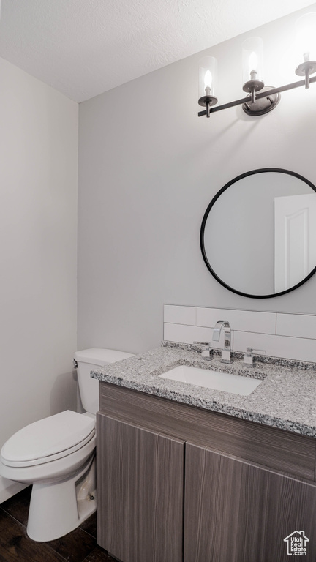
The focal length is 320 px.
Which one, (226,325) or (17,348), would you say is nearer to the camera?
(226,325)

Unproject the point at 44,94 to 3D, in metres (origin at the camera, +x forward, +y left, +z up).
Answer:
(1.99, 0.70, 1.16)

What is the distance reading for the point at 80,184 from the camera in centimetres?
221

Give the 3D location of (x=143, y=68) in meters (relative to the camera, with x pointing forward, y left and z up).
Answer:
(1.83, 0.09, 1.22)

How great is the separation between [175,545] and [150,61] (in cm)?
225

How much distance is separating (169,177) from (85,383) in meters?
1.29

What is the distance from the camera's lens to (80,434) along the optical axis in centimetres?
154

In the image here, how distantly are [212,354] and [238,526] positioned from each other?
729 mm

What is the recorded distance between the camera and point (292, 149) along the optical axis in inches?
56.5

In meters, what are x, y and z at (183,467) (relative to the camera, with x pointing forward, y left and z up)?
(1.11, -0.09, -0.65)

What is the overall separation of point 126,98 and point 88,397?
1828 mm

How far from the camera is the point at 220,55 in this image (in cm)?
162

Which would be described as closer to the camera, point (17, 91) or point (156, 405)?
point (156, 405)

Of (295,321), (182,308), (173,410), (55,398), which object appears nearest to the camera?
(173,410)

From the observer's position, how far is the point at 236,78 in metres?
1.58

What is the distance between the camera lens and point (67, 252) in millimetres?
2170

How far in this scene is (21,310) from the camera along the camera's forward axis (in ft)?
6.17

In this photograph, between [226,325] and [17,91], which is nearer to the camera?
[226,325]

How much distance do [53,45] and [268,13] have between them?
1.06 metres

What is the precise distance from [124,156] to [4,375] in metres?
1.47

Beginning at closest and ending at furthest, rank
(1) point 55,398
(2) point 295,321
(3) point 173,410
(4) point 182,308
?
(3) point 173,410 → (2) point 295,321 → (4) point 182,308 → (1) point 55,398

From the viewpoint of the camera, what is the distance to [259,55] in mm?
1357

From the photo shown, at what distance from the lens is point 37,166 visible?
1957 mm
